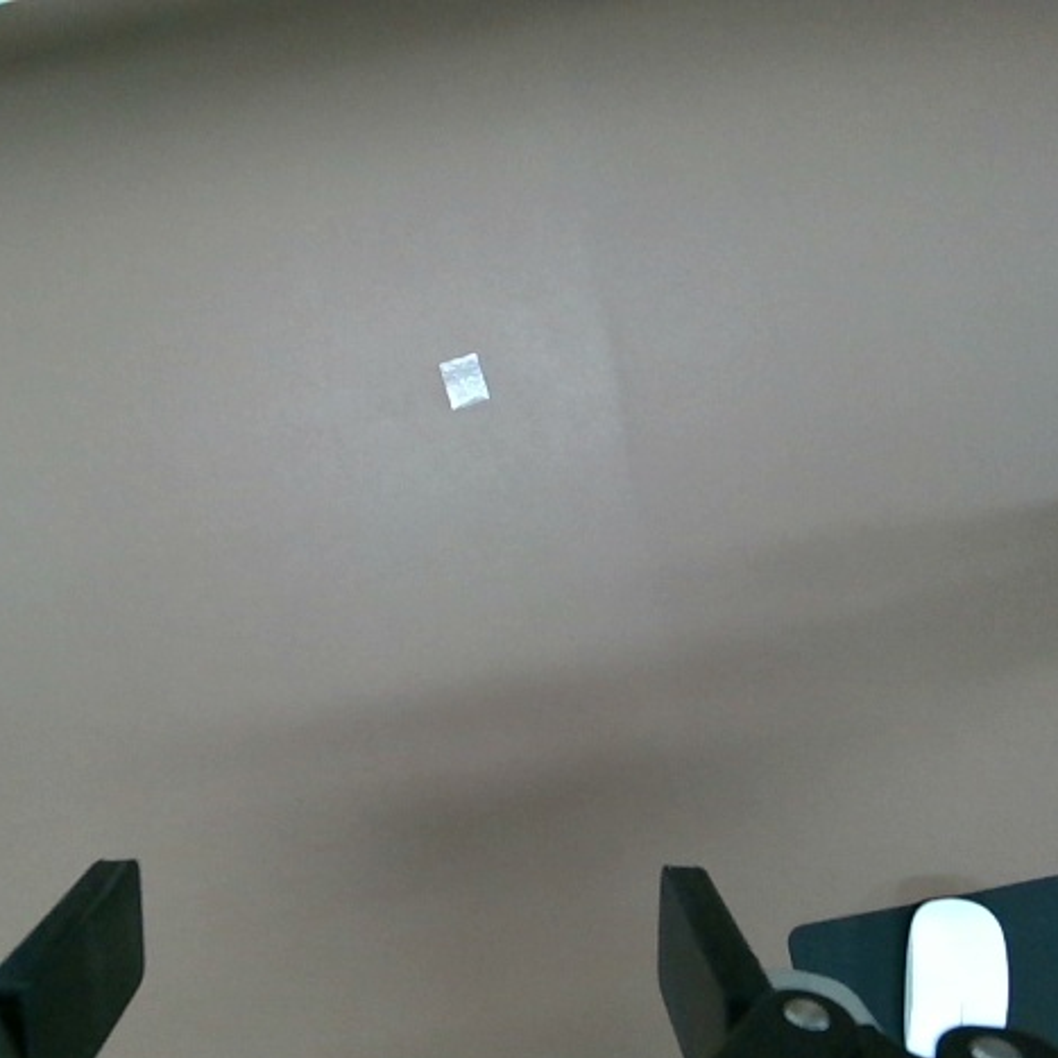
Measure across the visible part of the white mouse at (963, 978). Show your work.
Actual size: about 6.0 cm
Endpoints: (907, 978), (1007, 978)
Apparent size = 1007 - 907 = 100 px
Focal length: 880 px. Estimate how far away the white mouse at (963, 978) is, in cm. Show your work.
Depth = focal length * actual size / apparent size = 880 * 6.0 / 100 = 52.8 cm
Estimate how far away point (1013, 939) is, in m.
0.55
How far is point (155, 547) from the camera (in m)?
0.56
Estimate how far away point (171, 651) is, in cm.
55.8
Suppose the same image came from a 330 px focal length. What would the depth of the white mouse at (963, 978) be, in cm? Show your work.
Depth = focal length * actual size / apparent size = 330 * 6.0 / 100 = 19.8 cm
